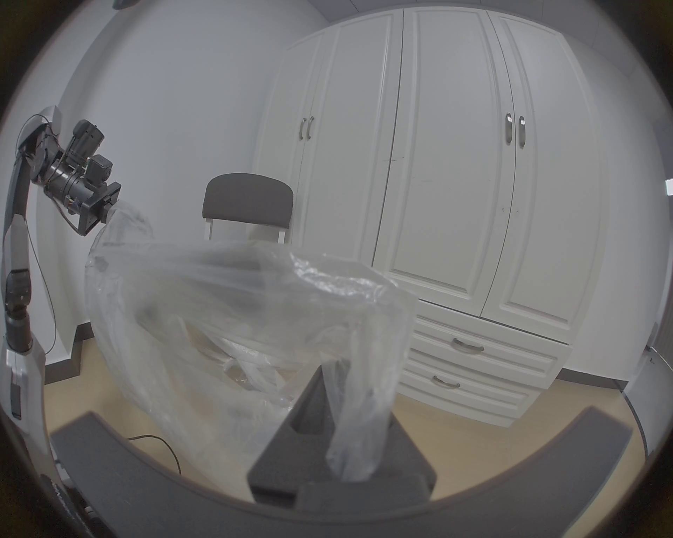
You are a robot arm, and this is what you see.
How far is point (301,244) located from point (486,392), in centimetres? Round it.

97 cm.

For point (492,270) and point (296,175), whose distance to the camera is larger?

Point (296,175).

Judging by depth only, is point (501,236) nearer to the viewer than point (425,153)? Yes or no?

Yes.

